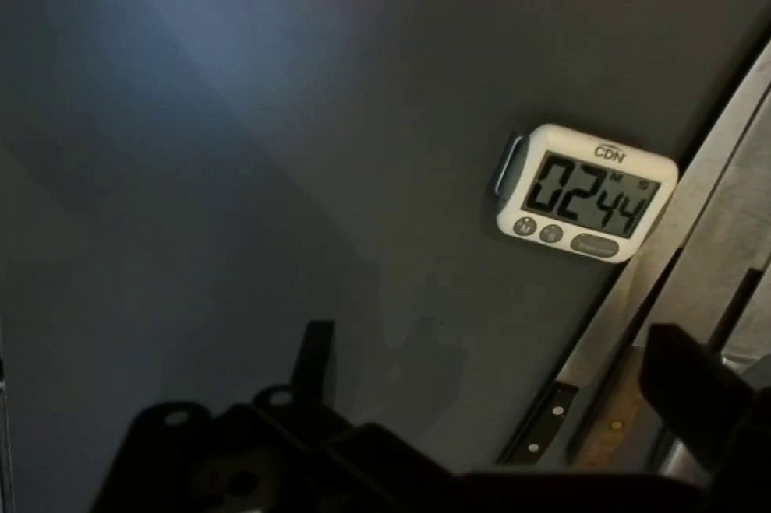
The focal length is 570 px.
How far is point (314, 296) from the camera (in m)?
0.365
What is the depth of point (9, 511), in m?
0.521
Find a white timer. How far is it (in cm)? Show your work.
Pixel: (581, 187)
Edge pixels: (566, 250), (599, 138)
Span in the image = sqrt((599 - 566)^2 + (250 - 138)^2) = 117 px
True span: about 6.0 cm
Distance = focal length * true span / span in the image = 570 * 6.0 / 117 = 29.2 cm
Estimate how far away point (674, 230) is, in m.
0.320
